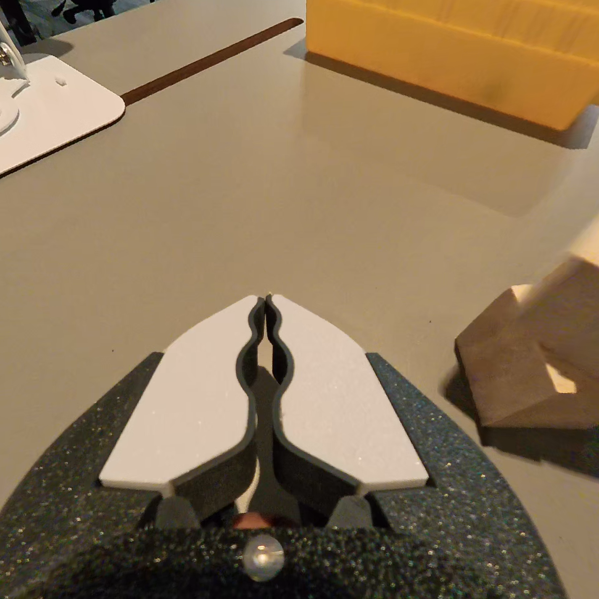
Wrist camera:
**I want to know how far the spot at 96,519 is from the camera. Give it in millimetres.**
51 millimetres.

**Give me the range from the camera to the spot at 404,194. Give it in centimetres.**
27.1 centimetres.

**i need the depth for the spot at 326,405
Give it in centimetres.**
8.0 centimetres.

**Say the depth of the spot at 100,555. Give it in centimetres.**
4.4 centimetres.

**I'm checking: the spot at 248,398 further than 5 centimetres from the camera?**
Yep.

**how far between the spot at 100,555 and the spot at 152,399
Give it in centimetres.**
3.5 centimetres.

